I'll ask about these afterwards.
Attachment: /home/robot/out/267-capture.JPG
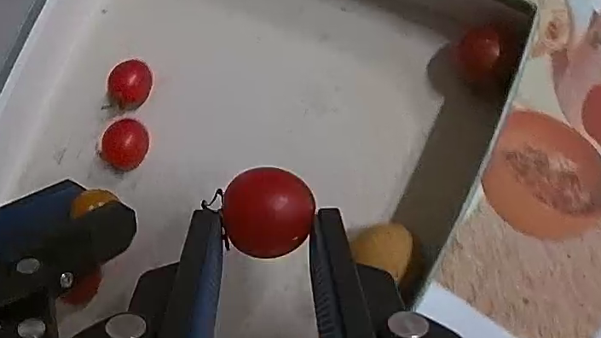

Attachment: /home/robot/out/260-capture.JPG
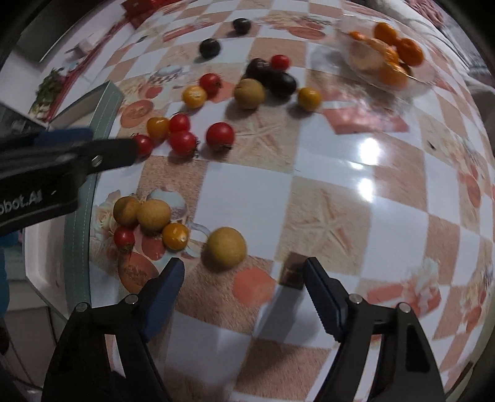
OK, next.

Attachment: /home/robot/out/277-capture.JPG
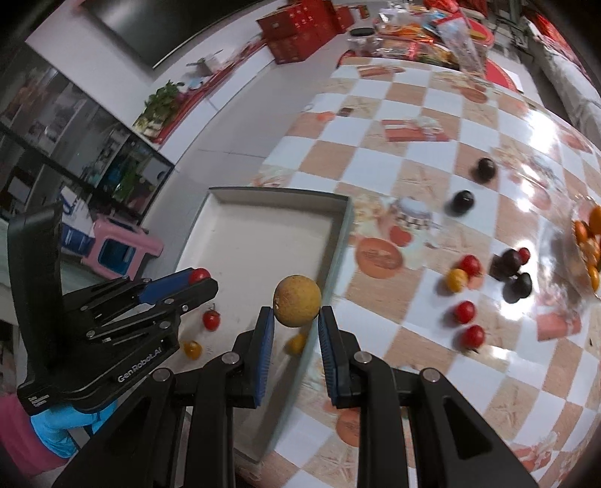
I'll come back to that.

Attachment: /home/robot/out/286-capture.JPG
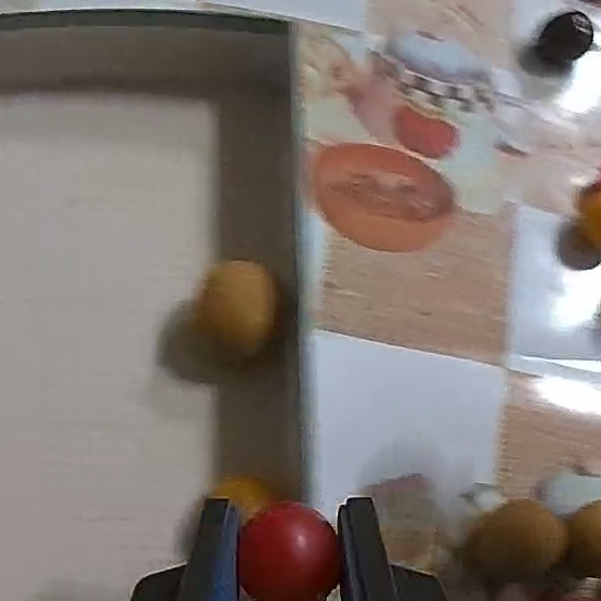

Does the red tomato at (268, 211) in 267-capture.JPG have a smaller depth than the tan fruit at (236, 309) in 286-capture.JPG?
Yes.
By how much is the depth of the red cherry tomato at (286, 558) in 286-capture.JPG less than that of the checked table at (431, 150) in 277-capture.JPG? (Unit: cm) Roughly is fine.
13 centimetres.
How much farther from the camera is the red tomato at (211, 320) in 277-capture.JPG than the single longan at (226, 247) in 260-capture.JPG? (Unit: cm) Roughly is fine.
13 centimetres.
